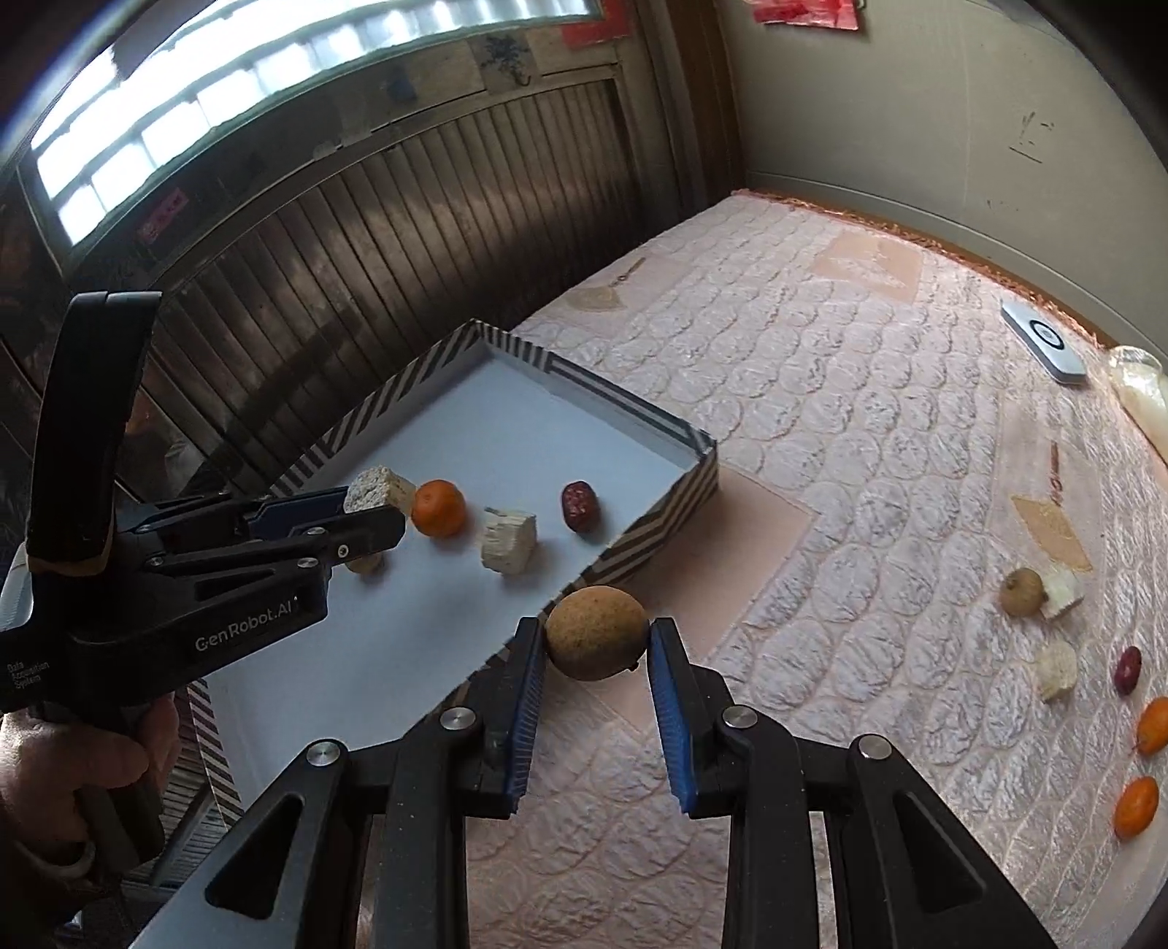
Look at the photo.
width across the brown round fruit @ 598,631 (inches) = 1.0
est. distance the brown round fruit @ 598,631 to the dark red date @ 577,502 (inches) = 4.5
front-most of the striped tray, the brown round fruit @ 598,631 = brown round fruit
